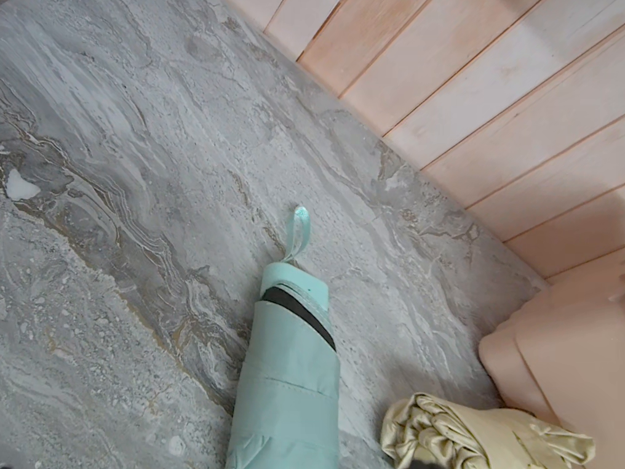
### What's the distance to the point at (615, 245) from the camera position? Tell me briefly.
Approximately 577 millimeters.

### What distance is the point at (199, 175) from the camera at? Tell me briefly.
Its depth is about 322 millimeters.

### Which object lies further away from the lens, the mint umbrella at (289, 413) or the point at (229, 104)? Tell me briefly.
The point at (229, 104) lies farther out.

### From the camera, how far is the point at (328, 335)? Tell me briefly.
Close to 293 millimeters.

